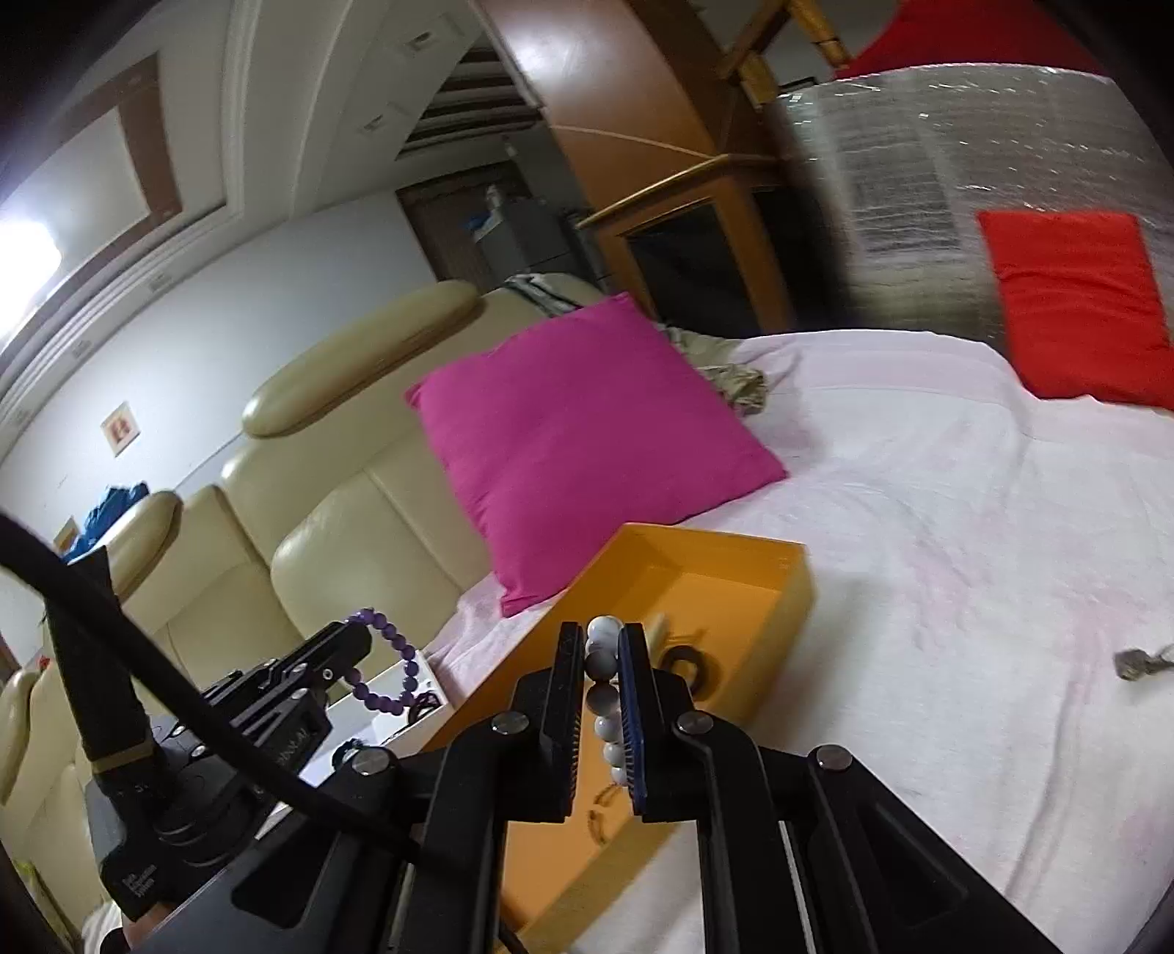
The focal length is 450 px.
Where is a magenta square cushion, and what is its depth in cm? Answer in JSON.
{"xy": [580, 428], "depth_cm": 52.5}
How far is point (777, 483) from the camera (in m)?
0.539
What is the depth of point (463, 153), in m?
3.471
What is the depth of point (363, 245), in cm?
337.1
